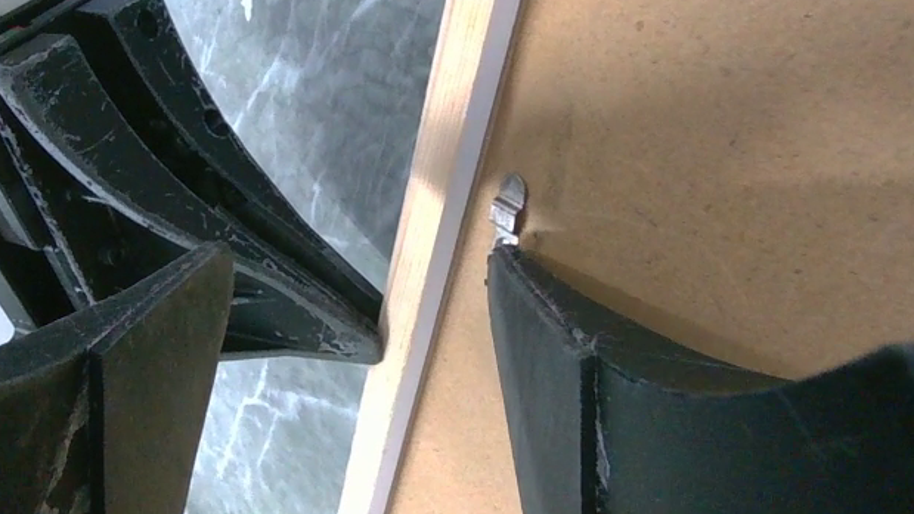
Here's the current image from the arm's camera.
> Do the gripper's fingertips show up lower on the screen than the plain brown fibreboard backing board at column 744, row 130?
Yes.
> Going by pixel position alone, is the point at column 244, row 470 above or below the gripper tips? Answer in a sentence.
The point at column 244, row 470 appears below the gripper tips in the 2D image.
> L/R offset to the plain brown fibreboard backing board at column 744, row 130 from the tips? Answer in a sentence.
Laterally, the plain brown fibreboard backing board at column 744, row 130 lies away from the gripper tips by 6.4 cm right.
